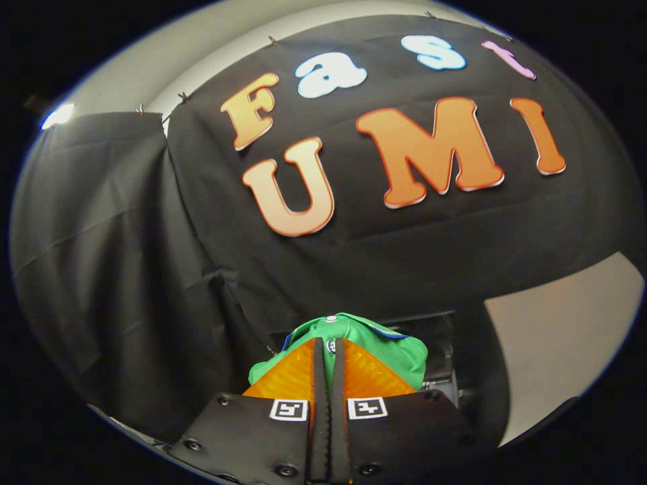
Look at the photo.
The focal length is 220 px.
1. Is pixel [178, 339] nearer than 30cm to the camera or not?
No
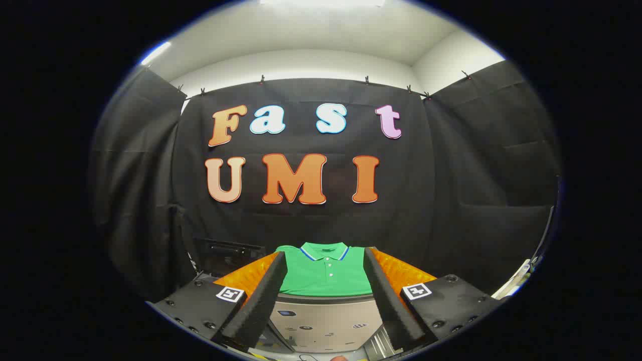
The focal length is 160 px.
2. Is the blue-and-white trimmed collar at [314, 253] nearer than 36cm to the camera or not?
No
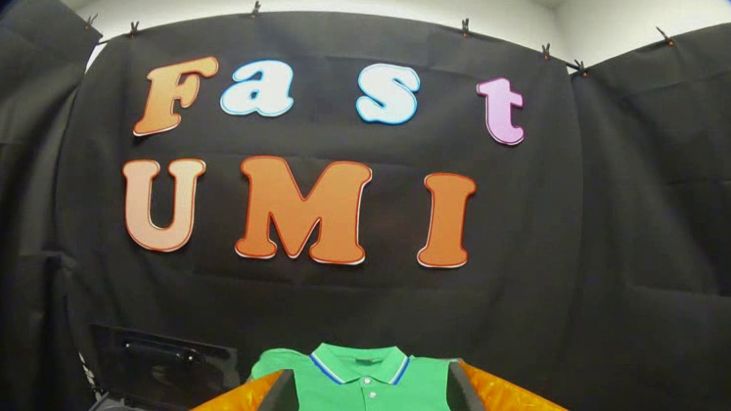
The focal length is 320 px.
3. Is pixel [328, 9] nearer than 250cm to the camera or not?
Yes
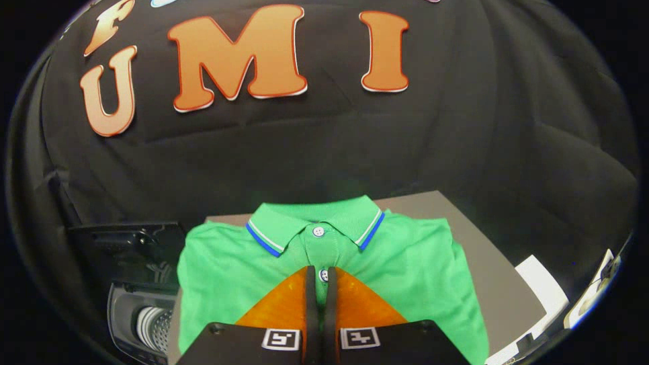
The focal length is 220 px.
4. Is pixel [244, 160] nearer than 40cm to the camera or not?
No
